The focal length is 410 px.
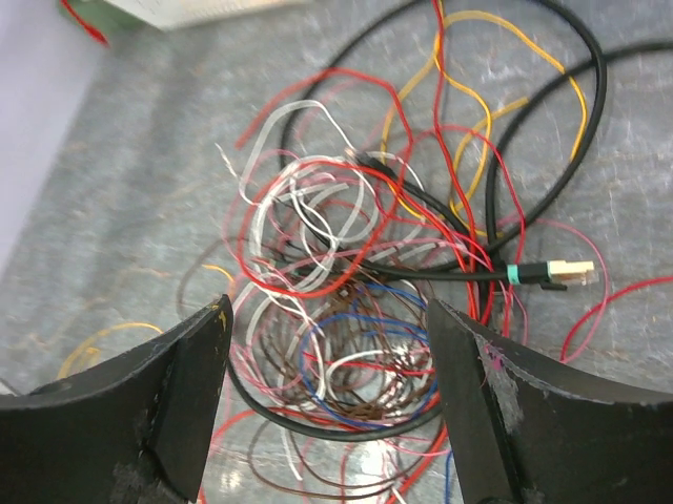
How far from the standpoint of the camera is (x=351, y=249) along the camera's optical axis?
0.319 meters

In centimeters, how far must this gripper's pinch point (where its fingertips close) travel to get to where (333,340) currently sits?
15.9

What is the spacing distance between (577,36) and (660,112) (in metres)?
0.085

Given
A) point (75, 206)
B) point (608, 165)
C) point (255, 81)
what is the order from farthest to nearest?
point (75, 206) > point (255, 81) > point (608, 165)

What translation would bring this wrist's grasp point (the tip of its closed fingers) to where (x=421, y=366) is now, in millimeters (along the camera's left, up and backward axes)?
(-59, -55, -123)

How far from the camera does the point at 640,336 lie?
0.224 meters

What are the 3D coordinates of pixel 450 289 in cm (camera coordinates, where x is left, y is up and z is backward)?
(-7.9, -2.5, -27.8)

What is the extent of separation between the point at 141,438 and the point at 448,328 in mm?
85

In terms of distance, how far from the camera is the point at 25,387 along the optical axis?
18.65 inches

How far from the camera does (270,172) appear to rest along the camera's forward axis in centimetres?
39.5

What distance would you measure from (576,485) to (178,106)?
54.6 centimetres

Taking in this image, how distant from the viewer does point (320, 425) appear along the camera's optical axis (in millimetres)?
291

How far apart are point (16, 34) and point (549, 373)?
2.756 ft

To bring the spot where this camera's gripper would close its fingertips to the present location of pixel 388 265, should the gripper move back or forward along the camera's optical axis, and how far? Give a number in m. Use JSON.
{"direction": "forward", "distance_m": 0.133}

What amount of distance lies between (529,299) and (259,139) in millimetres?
294

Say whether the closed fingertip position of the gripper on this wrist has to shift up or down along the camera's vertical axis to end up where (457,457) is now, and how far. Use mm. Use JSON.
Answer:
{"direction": "down", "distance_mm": 38}

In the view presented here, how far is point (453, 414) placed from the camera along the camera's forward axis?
0.389 ft

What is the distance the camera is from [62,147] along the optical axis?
62.4 centimetres

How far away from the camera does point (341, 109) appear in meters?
0.379

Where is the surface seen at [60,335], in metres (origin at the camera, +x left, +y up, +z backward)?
(0.320, -0.097, -0.475)

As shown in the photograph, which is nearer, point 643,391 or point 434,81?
point 643,391

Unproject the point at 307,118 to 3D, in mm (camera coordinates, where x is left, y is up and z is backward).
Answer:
(26, 130, -396)

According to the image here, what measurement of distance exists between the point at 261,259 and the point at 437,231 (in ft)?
0.466

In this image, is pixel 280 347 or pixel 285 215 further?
pixel 285 215

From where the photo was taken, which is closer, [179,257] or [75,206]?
[179,257]

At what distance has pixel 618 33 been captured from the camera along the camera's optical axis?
28.2 centimetres

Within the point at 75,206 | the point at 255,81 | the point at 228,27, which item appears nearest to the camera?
the point at 255,81
